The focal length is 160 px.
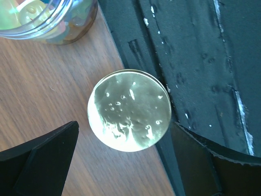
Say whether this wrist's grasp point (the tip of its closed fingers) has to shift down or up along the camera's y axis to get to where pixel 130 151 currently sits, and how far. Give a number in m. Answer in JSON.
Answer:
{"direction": "down", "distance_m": 0.029}

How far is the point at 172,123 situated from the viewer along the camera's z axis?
0.144 m

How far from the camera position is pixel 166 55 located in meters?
0.151

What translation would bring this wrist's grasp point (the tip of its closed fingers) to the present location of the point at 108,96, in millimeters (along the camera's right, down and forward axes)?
(-15, -27, 3)

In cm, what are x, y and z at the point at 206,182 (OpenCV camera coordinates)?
(3.7, 4.2, 8.0)

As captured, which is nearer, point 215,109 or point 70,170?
point 215,109

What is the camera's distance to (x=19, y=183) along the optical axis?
7.0cm

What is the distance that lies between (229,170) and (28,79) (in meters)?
0.182

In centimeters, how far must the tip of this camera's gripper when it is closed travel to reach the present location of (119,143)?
2.4

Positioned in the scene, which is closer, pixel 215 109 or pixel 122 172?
pixel 215 109

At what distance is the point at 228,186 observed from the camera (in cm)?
6.2

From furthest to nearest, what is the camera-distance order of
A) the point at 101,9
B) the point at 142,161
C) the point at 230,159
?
the point at 142,161
the point at 101,9
the point at 230,159

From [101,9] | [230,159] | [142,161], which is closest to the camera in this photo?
[230,159]

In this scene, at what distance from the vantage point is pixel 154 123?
15.6 cm

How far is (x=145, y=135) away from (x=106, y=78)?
6.8 cm

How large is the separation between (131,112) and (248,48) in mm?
123

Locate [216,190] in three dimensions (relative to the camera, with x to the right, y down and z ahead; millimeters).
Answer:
(37, 40, 70)

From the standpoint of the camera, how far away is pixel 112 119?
0.512 ft

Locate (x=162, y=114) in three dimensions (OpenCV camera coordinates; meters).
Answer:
(0.028, 0.014, 0.153)

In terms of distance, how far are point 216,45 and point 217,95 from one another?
0.157 feet

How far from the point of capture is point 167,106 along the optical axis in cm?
15.1

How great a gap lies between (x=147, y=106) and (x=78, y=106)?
0.238 feet

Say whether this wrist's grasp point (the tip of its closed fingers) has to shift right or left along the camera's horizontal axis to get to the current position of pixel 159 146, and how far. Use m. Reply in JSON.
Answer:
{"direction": "right", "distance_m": 0.038}

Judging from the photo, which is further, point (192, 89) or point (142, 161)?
point (142, 161)

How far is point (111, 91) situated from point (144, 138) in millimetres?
57

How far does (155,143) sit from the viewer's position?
17.6 cm

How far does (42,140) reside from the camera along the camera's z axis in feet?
0.314
